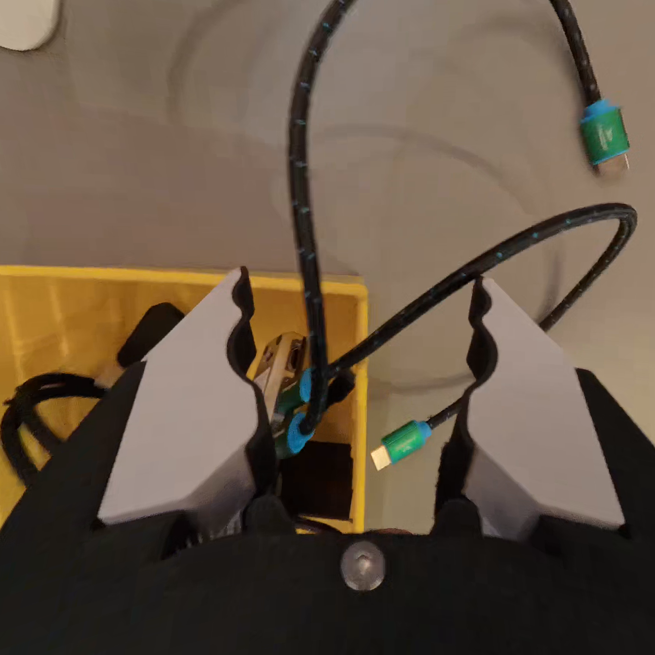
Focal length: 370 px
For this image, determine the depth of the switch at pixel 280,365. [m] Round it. 0.23 metres
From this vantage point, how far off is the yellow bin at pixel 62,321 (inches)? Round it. 10 inches
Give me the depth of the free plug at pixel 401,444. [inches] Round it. 9 inches
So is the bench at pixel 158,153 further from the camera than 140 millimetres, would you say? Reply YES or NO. YES
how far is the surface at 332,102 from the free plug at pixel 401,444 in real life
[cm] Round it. 22 centimetres
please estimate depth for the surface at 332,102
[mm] 233 millimetres
